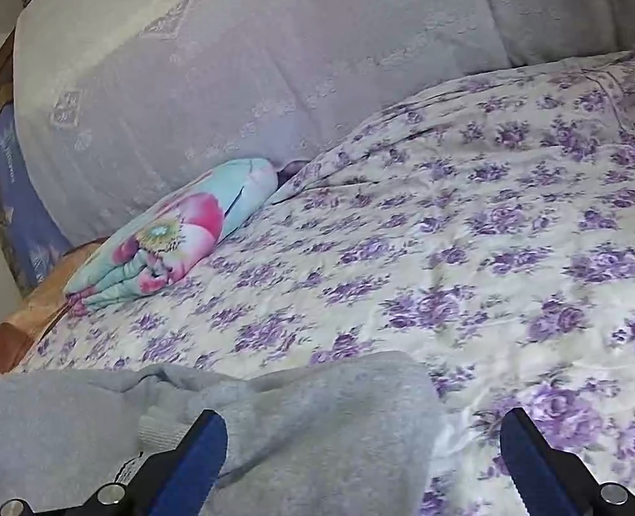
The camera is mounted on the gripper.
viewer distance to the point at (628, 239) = 26.9 cm.
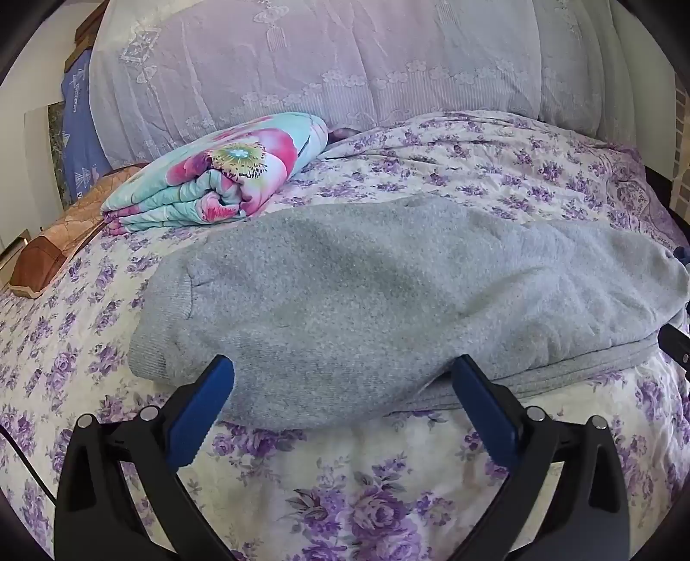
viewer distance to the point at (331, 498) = 10.3 cm.
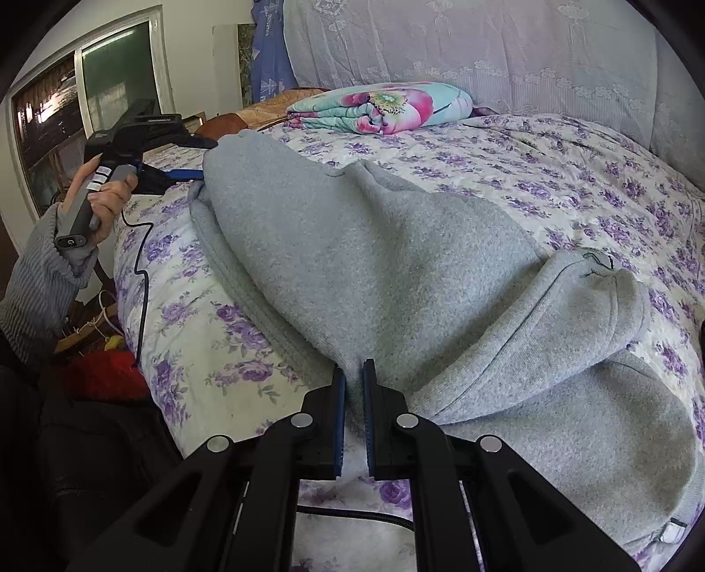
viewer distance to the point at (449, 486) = 4.8 cm.
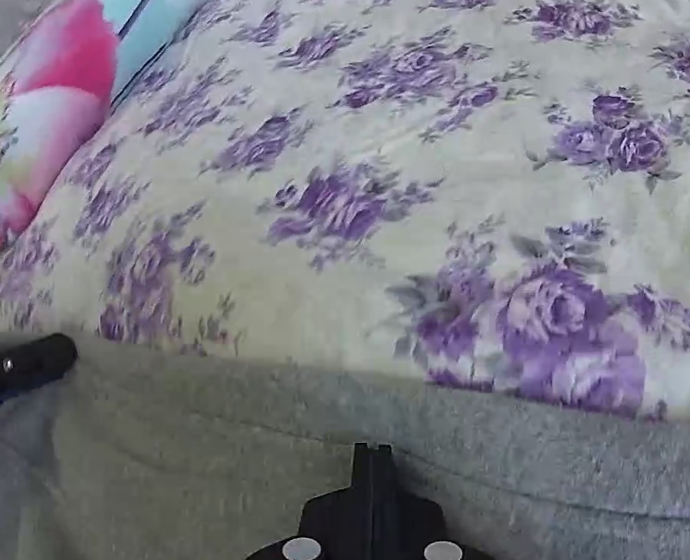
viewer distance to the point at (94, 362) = 19.0 cm.
